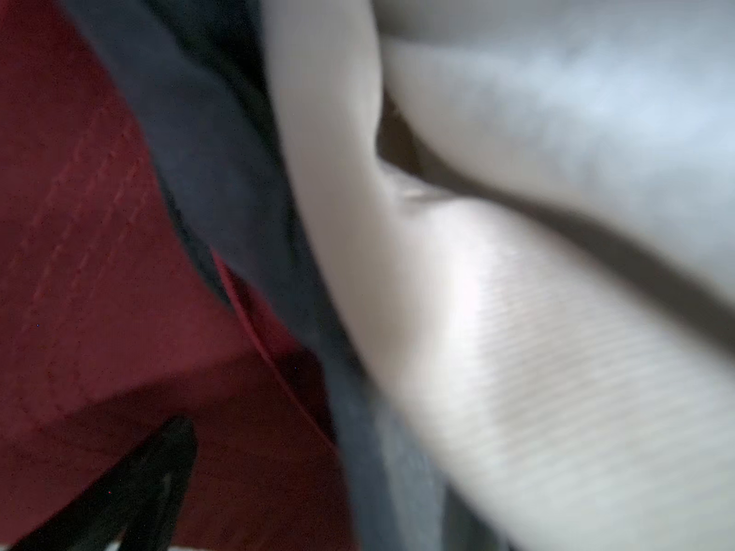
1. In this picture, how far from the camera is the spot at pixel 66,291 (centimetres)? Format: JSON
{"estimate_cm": 7.8}
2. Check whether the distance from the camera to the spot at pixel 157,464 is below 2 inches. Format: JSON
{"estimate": false}
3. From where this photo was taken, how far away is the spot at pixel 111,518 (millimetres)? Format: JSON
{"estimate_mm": 63}
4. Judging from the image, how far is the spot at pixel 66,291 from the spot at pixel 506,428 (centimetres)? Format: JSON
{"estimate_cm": 11.4}
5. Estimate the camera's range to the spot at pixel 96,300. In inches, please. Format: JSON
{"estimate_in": 3.2}
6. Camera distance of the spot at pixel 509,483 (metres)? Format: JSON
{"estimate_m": 0.065}
